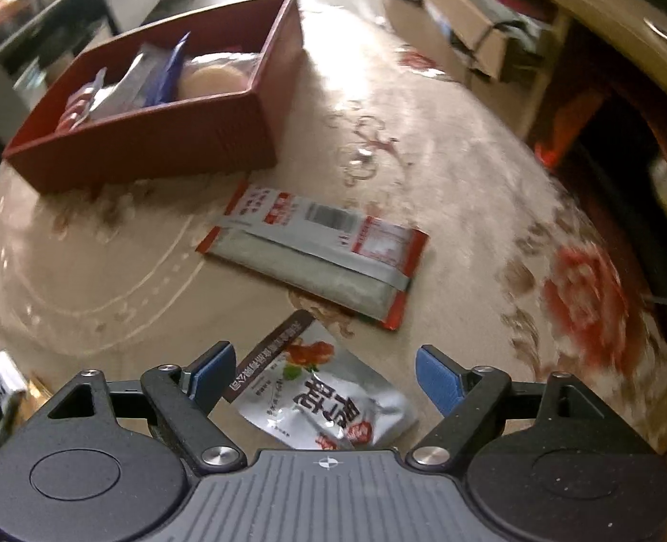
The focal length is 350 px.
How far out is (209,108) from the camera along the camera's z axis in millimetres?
197

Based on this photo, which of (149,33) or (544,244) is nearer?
(544,244)

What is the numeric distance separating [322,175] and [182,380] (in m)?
0.182

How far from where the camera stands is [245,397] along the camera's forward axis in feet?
0.549

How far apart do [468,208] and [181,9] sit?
173.3 cm

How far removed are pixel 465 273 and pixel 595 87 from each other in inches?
10.66

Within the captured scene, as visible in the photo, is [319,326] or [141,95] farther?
[141,95]

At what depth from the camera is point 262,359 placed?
18.0 centimetres

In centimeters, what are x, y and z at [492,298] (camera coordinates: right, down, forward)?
(9.2, 1.6, 19.3)

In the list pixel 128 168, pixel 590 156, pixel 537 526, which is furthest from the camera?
pixel 590 156

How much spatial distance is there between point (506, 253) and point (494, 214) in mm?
29

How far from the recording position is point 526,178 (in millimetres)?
225

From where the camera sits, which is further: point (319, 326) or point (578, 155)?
point (578, 155)

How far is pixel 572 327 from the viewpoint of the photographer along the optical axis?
0.586ft

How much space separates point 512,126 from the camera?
0.459m

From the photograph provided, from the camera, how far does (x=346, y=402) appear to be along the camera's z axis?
16.4 cm

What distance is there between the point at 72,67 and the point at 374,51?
35.1 centimetres

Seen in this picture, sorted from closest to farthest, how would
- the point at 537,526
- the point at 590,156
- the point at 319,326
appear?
the point at 537,526 < the point at 319,326 < the point at 590,156

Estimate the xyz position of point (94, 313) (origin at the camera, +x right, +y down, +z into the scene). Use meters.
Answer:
(-0.171, 0.031, 0.214)

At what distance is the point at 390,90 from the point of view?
0.276 meters

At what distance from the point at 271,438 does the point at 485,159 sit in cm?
23.1

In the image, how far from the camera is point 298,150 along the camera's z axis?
25.4 cm

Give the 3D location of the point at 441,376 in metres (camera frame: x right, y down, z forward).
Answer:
(0.035, 0.034, 0.109)
